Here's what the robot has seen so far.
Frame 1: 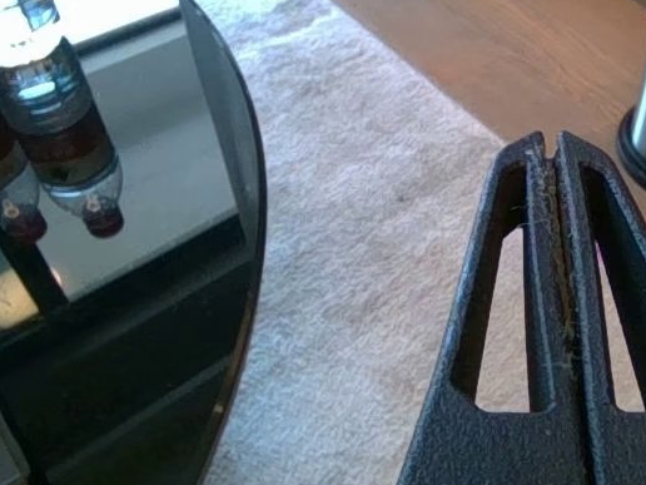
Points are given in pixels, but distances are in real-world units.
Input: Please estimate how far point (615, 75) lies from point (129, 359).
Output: 106.7 cm
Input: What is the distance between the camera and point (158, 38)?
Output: 62.3 cm
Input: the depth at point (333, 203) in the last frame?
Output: 113.4 cm
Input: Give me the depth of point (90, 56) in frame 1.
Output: 61.8 cm
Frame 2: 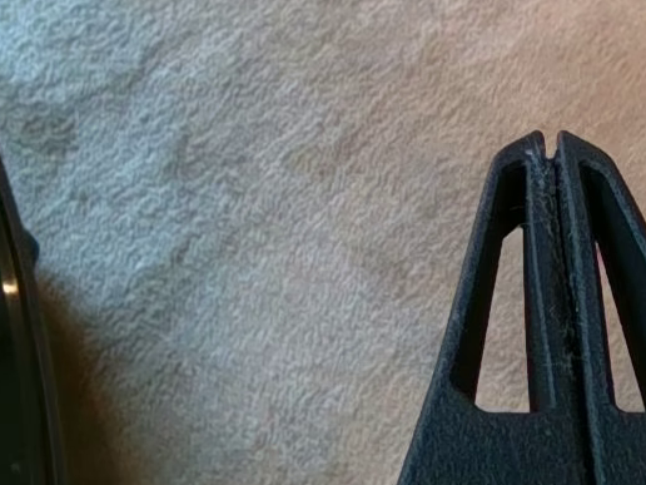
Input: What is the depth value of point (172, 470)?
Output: 73.1 cm
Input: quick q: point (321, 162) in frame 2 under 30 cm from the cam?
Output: no
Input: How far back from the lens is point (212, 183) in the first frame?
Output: 52.0 cm
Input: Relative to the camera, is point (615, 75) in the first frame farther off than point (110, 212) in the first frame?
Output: yes
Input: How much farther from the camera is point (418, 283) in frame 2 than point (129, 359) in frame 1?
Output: 26.9 cm
